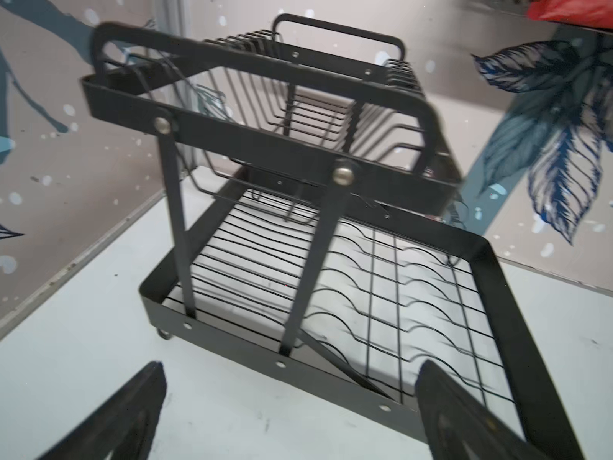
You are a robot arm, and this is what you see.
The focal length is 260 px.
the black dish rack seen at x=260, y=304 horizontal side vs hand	Left.
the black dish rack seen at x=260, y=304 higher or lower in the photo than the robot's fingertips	Higher.
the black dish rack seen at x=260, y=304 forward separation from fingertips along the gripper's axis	19.7 cm.
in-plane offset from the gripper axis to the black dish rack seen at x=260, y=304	Left: 3.6 cm; down: 15.2 cm.
